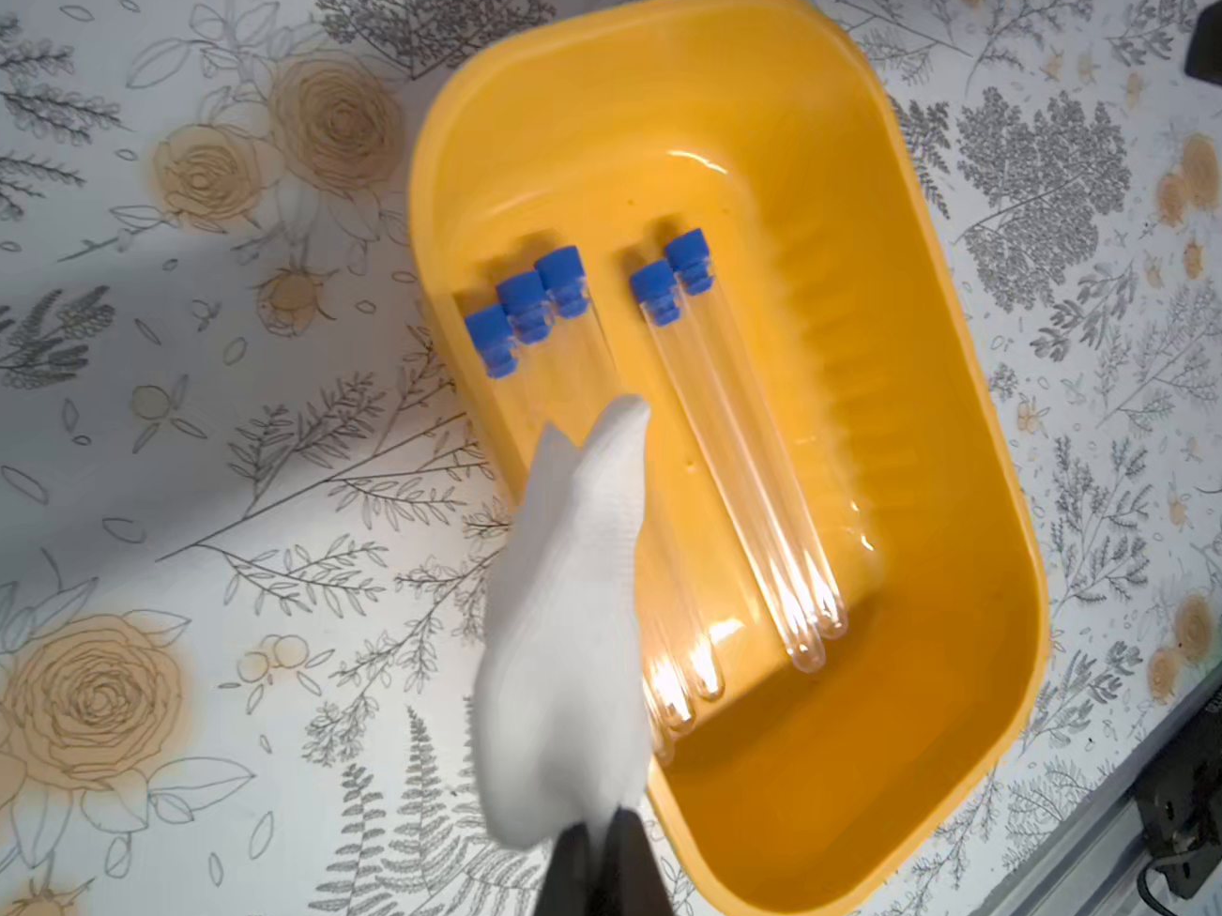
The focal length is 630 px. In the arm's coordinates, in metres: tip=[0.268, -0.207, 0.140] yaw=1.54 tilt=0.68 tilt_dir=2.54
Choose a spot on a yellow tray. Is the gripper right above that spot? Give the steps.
Yellow tray: at (642, 121)
Going straight down, the gripper lands at: (441, 677)
Gap right in the picture: about 0.060 m
Gap up in the picture: about 0.176 m
Picture right, in the arm's axes = (cos(yaw), sin(yaw)) = (cos(1.54), sin(1.54)) = (0.031, 1.000)
Picture up, in the arm's axes = (-sin(yaw), cos(yaw)) = (-1.000, 0.031)
Move = gap right * picture right + gap up * picture up = 0.060 * (0.031, 1.000) + 0.176 * (-1.000, 0.031) = (-0.174, 0.065) m
Target = tip + move = (0.268, -0.207) + (-0.174, 0.065) = (0.094, -0.142) m
Length of the move = sqrt((-0.174)^2 + 0.065^2) = 0.186 m
Lined up (within 0.02 m)? 0.186 >= 0.02, so no
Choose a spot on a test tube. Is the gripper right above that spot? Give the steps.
Test tube: at (686, 254)
Going straight down, the gripper lands at: (441, 677)
Gap right in the picture: about 0.081 m
Gap up in the picture: about 0.138 m
Picture right, in the arm's axes = (cos(yaw), sin(yaw)) = (cos(1.54), sin(1.54)) = (0.031, 1.000)
Picture up, in the arm's axes = (-sin(yaw), cos(yaw)) = (-1.000, 0.031)
Move = gap right * picture right + gap up * picture up = 0.081 * (0.031, 1.000) + 0.138 * (-1.000, 0.031) = (-0.135, 0.085) m
Target = tip + move = (0.268, -0.207) + (-0.135, 0.085) = (0.133, -0.122) m
Length of the move = sqrt((-0.135)^2 + 0.085^2) = 0.160 m
Lined up (within 0.02 m)? 0.160 >= 0.02, so no
